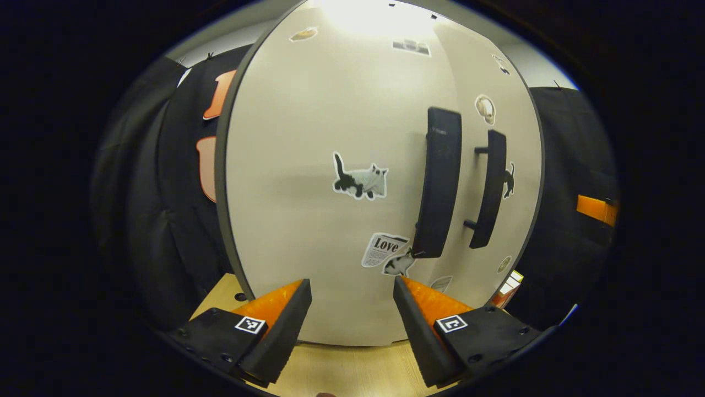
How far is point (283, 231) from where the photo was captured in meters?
0.188

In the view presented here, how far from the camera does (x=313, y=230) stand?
190 mm

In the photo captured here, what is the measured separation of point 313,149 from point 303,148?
0.011 m

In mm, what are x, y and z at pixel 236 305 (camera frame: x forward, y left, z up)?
(446, 447, -464)

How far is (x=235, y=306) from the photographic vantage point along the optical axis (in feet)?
1.439

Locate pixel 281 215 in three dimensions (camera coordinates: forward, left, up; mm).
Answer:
(183, 79, -20)

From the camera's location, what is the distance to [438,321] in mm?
65

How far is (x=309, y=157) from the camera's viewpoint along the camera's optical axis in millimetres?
170

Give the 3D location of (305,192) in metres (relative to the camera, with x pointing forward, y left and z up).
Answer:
(0.179, 0.048, 0.009)

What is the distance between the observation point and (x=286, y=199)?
0.587 feet

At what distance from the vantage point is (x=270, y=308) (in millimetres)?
85

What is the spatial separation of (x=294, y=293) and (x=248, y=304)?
40 mm

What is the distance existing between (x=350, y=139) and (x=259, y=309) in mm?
182

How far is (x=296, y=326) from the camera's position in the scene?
0.088 meters

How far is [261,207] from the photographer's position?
0.587 ft

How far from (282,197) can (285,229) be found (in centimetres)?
4.2
